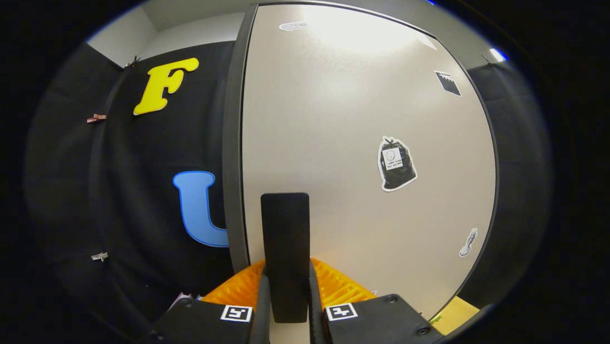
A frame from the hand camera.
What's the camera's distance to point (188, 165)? The depth is 54.5 centimetres.
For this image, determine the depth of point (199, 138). Estimated at 55.4 centimetres.
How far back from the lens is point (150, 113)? It's 49.1 centimetres away.
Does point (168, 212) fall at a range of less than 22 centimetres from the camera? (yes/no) no
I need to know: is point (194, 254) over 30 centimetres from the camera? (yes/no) yes
